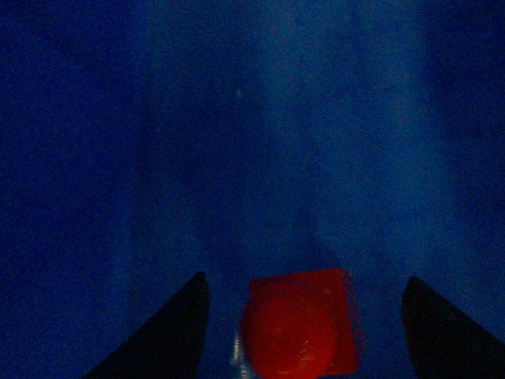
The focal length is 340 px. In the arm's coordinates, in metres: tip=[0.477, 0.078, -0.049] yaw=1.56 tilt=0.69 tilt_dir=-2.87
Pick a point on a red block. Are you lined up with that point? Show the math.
Red block: at (298, 331)
Going straight down, the gripper lands at: (304, 283)
Error right in the image ≈ 0.000 m
Error up in the image ≈ -0.012 m
Image right, in the arm's axes = (cos(yaw), sin(yaw)) = (cos(1.56), sin(1.56)) = (0.011, 1.000)
Image up, in the arm's axes = (-sin(yaw), cos(yaw)) = (-1.000, 0.011)
Move = error right × image right + error up × image up = 0.000 × (0.011, 1.000) + (-0.012) × (-1.000, 0.011) = (0.012, 0.000) m
New position = tip + move = (0.477, 0.078) + (0.012, 0.000) = (0.489, 0.078) m
Length of the move = √(0.012² + 0.000²) = 0.012 m
Lined up (within 0.02 m)? 0.012 < 0.02, so yes
